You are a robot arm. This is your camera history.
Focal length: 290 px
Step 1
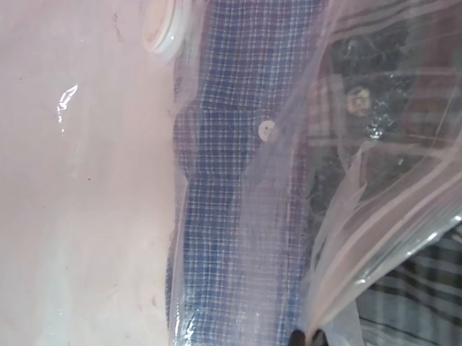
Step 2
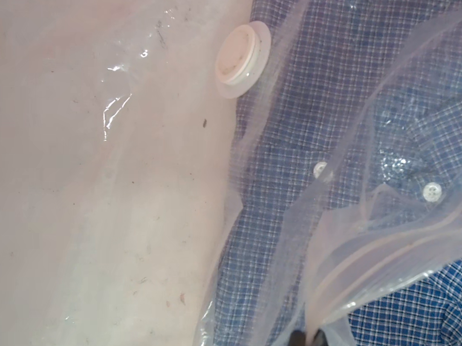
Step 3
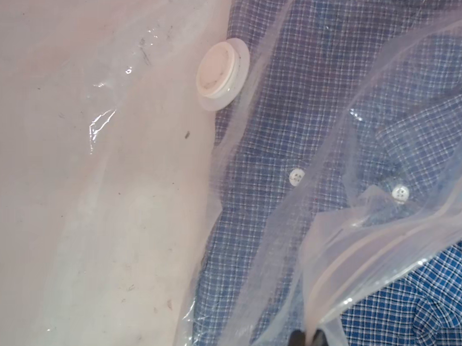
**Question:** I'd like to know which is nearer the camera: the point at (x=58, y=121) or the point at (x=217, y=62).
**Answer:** the point at (x=217, y=62)

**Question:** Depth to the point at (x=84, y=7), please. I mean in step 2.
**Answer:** 11.2 inches

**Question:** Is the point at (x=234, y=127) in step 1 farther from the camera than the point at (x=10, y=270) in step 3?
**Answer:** no

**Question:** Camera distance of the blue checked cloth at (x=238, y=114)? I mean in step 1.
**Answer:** 8.3 inches

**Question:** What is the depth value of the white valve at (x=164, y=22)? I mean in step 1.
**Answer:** 9.3 inches

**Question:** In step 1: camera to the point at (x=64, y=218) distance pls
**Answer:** 10.5 inches

